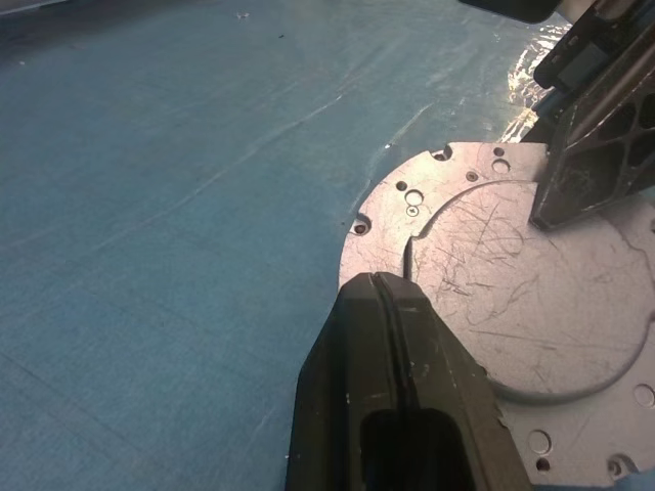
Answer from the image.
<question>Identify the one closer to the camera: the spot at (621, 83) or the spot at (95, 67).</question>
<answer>spot at (621, 83)</answer>
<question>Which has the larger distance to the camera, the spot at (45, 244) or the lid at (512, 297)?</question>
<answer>spot at (45, 244)</answer>
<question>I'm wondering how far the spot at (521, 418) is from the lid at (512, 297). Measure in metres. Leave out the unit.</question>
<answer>0.029</answer>
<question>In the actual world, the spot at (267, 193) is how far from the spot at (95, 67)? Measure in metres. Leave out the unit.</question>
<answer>0.203</answer>
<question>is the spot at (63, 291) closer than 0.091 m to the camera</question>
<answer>no</answer>
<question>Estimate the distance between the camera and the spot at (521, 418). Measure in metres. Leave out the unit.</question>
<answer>0.094</answer>
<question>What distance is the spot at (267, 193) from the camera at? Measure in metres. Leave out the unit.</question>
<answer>0.197</answer>
